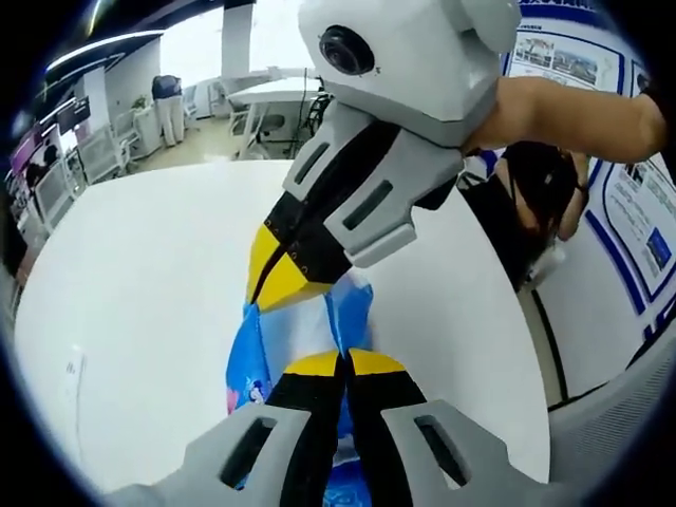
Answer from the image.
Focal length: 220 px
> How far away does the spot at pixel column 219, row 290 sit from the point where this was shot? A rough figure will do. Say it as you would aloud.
two hundred four millimetres
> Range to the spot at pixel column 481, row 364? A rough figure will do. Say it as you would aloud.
one hundred seventy-five millimetres
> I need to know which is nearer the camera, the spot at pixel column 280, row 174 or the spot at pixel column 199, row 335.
the spot at pixel column 199, row 335
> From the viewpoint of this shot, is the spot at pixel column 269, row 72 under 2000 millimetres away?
no
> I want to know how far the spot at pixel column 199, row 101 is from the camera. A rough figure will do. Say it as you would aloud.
two thousand eight hundred eighty-six millimetres
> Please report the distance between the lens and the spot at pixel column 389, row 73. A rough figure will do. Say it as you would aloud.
fifty-eight millimetres
